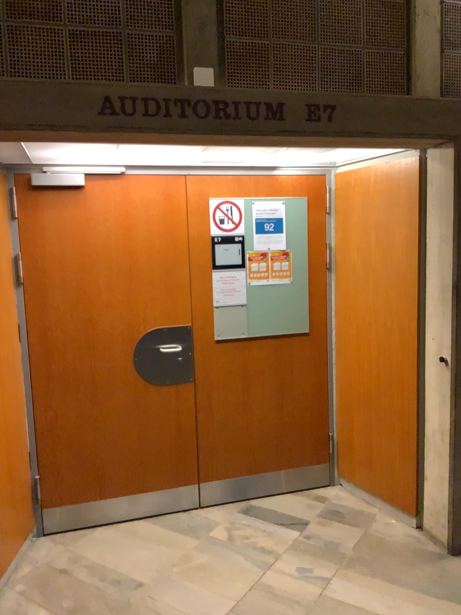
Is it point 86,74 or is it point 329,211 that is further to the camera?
point 329,211

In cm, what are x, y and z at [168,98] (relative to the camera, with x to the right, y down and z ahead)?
(-25, -81, 205)

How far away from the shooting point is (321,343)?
11.1ft

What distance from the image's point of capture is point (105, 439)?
3.04 m

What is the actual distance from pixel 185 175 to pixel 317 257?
983 mm

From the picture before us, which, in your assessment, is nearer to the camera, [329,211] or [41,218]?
[41,218]

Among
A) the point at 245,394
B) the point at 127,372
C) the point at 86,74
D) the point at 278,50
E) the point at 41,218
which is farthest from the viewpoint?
the point at 245,394

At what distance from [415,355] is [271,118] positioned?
4.96 ft

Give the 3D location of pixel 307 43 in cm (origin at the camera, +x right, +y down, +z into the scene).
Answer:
(38, -127, 253)

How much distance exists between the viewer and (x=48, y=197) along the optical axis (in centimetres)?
281

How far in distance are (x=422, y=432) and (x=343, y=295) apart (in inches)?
37.5

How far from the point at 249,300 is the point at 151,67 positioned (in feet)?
4.75

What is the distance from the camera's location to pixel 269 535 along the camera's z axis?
2.86 m

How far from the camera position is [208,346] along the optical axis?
316cm

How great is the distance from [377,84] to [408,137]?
46 cm

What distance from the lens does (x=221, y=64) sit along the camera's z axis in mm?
2410

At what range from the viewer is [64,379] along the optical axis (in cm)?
294

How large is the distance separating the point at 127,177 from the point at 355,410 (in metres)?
2.00

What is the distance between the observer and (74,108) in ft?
6.44

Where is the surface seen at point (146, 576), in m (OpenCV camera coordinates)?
(-0.41, 1.36, 2.54)

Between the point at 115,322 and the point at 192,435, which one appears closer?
the point at 115,322

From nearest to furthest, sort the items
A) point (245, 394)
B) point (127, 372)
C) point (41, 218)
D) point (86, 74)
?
point (86, 74) < point (41, 218) < point (127, 372) < point (245, 394)

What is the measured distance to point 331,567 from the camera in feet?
8.42
